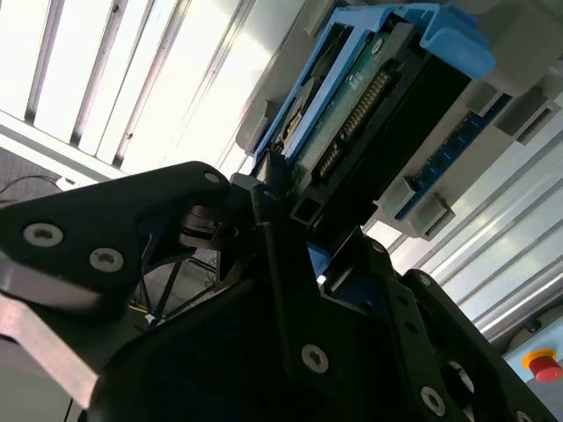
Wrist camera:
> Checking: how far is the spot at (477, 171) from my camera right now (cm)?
31.1 centimetres.
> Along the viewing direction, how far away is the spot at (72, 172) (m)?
0.328 metres.
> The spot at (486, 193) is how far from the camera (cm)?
33.2 centimetres.
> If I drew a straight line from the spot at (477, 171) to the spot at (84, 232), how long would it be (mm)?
325 millimetres.
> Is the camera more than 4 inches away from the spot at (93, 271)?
No.
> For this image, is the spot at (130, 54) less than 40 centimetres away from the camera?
Yes.
